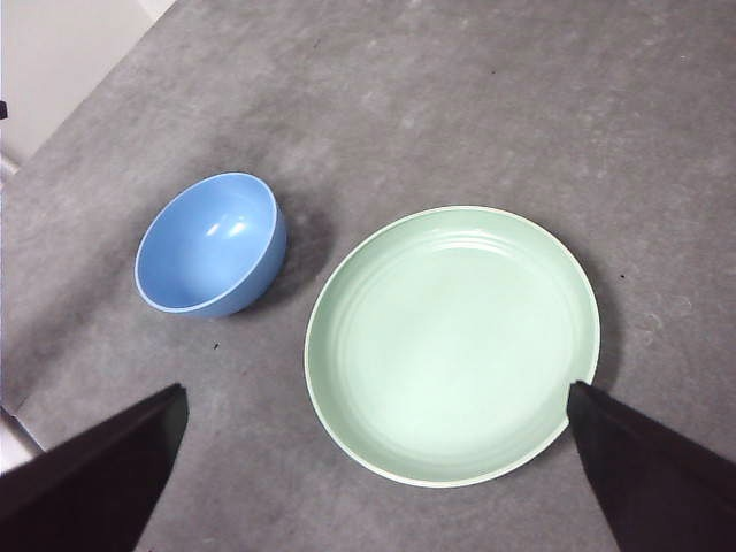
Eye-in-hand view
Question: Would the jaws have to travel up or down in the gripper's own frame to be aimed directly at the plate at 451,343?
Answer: down

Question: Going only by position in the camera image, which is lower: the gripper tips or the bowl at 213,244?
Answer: The gripper tips

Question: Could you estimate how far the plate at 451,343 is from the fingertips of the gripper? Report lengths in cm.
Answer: 25.0

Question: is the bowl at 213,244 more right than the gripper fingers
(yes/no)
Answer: No

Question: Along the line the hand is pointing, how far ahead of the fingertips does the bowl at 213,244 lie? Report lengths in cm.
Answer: 36.5

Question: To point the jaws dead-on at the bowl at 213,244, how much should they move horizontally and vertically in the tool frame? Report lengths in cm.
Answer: 15.5 left / 7.9 down

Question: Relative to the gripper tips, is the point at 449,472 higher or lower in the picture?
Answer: Lower

